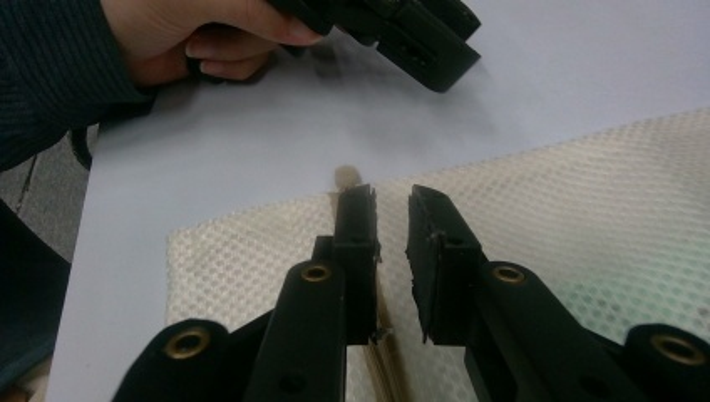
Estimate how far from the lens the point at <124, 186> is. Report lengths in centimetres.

18.1 cm

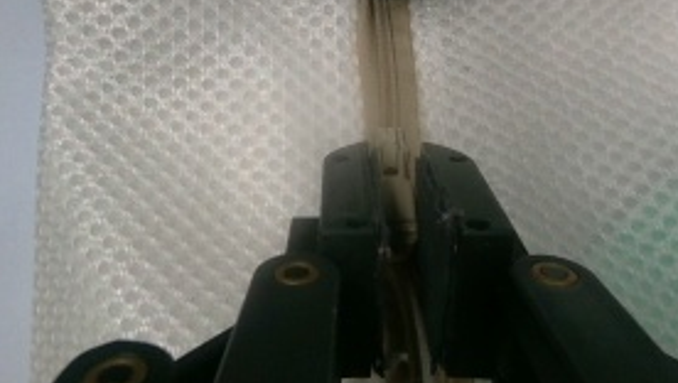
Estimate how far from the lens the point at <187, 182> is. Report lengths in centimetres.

11.8 cm

